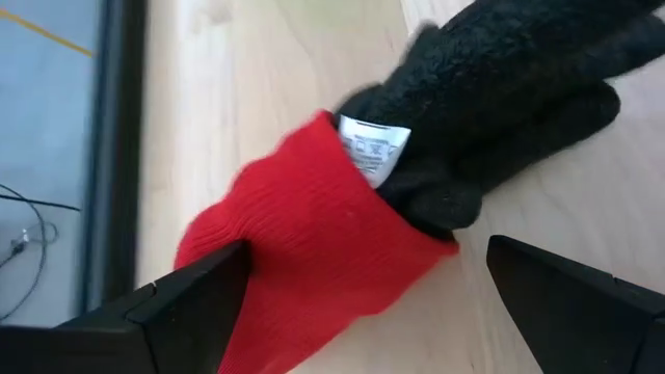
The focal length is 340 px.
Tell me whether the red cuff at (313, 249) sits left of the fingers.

yep

